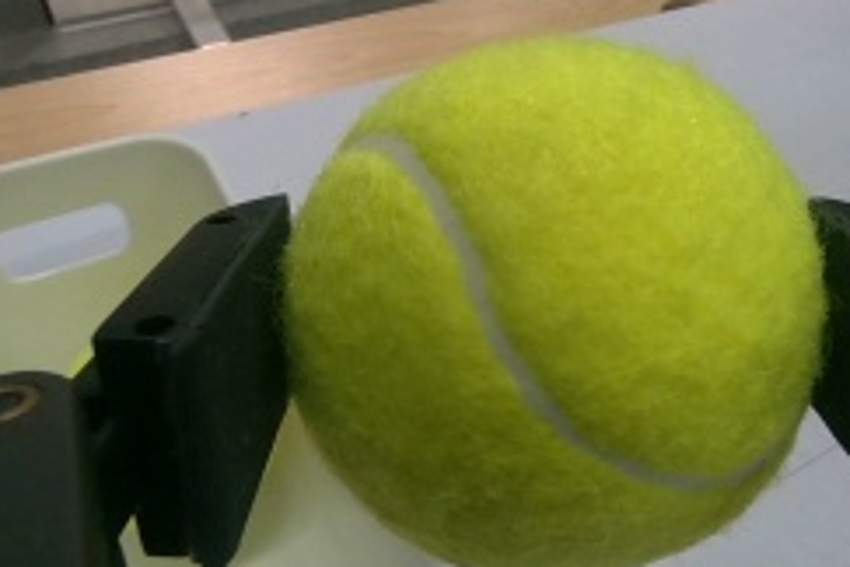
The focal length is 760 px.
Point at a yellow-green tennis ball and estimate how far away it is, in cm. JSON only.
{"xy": [554, 295], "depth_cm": 7.8}
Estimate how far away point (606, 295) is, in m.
0.08
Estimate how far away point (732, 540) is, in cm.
26.7
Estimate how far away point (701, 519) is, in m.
0.09
